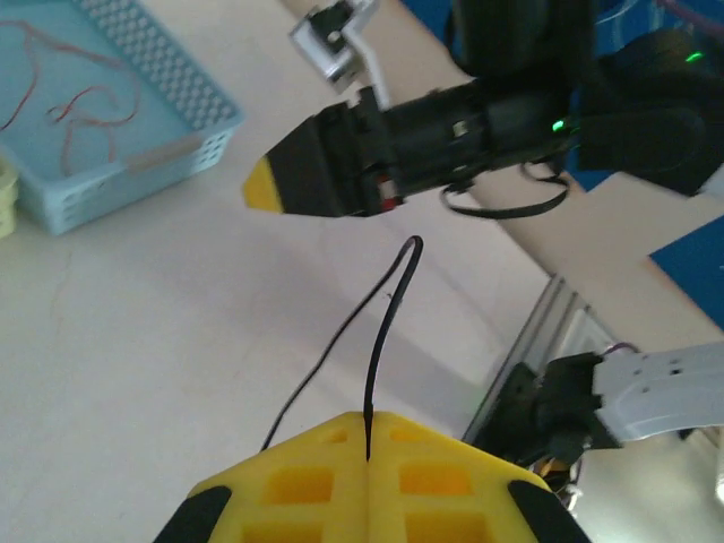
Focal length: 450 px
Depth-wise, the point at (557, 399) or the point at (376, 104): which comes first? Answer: The point at (376, 104)
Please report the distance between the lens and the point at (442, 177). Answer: 26.4 centimetres
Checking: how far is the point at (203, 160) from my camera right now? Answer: 47.4 centimetres
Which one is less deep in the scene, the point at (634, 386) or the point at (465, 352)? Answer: The point at (634, 386)
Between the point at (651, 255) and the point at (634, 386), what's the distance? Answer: 33.7 centimetres
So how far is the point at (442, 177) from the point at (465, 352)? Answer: 33.9 centimetres
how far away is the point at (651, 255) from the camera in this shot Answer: 63.1 centimetres
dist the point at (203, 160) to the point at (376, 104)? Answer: 29.9 centimetres
